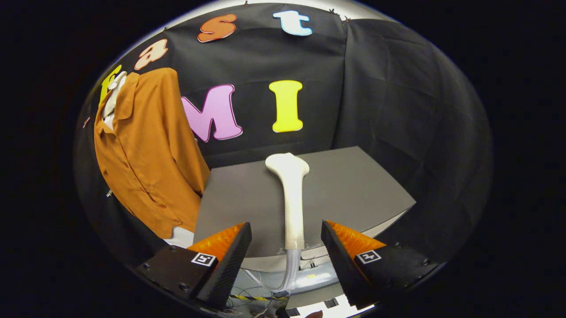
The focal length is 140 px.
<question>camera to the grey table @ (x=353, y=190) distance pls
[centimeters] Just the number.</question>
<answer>32.3</answer>
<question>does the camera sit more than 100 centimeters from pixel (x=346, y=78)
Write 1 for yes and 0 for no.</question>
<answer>0</answer>
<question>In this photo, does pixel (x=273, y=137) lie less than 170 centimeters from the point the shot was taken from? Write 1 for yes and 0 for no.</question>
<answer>1</answer>
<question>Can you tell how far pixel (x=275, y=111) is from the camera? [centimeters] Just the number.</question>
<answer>67.9</answer>
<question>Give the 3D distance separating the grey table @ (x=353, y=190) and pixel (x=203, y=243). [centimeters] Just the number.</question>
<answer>33.2</answer>
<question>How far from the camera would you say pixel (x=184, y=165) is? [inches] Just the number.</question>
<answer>10.9</answer>
